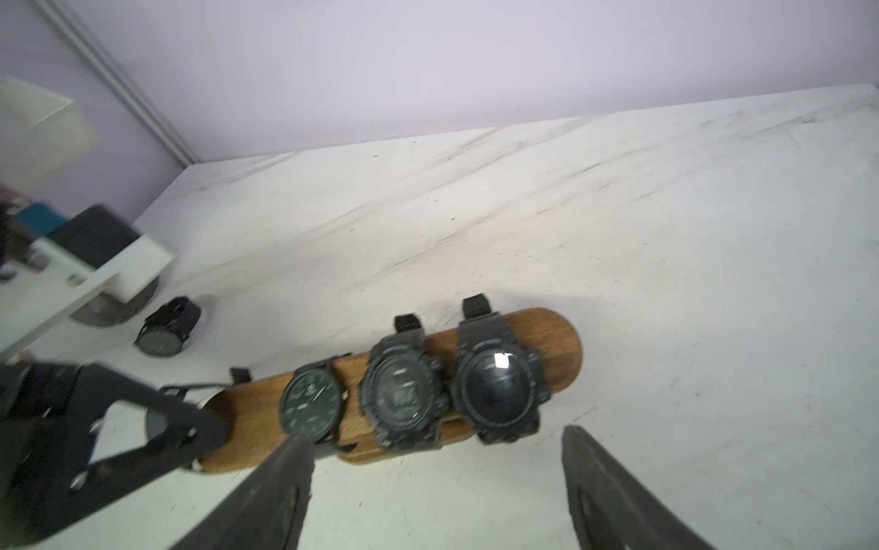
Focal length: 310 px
Q1. Which half of a mirrored copy of this photo contains the part of the stand at pixel (256,407), right or left?
A1. right

Q2. Going by the picture, should the loose watch be shifted right or left to make it less off-centre?
A2. right

Q3. After mirroring the image top-to-bottom, on which side of the gripper, left or right, would the loose watch sit?
A3. left

